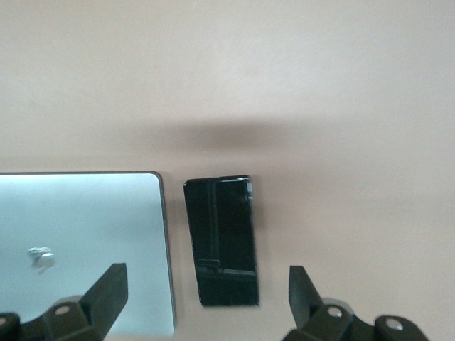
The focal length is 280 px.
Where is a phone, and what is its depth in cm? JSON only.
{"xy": [220, 239], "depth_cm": 30.4}
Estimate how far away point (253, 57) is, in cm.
26.5
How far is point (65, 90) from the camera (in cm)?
28.6
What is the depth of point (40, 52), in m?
0.28
